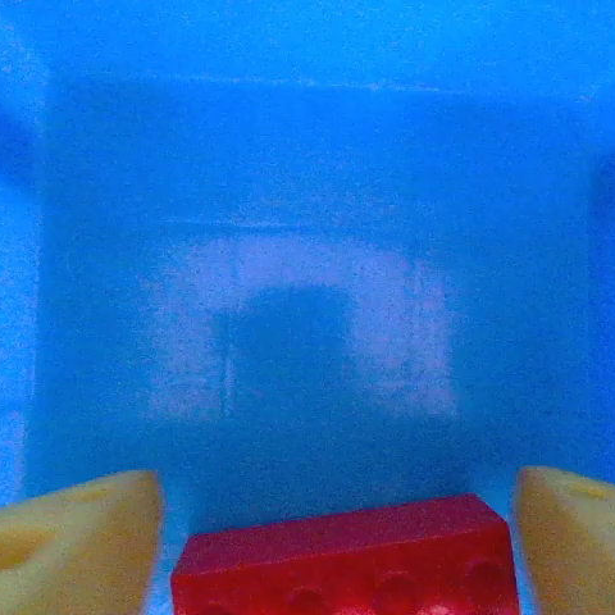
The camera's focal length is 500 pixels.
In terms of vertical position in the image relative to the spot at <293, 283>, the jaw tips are further down.
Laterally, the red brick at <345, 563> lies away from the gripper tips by 0.2 centimeters to the right.
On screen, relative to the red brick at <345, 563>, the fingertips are higher.
